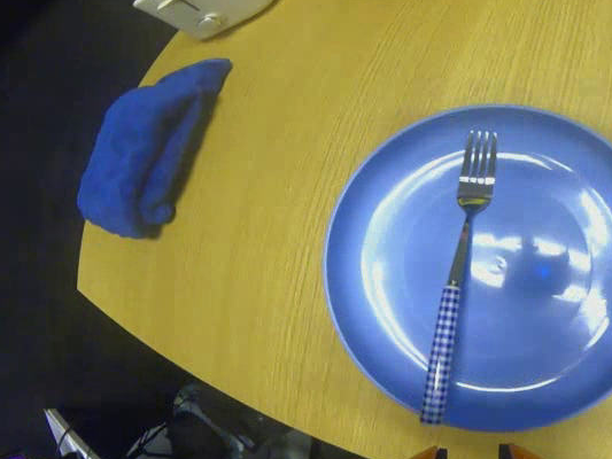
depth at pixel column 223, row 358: 31 cm
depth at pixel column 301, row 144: 30 cm
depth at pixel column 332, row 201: 27 cm
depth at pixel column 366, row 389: 23 cm
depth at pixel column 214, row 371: 32 cm
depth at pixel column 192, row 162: 37 cm
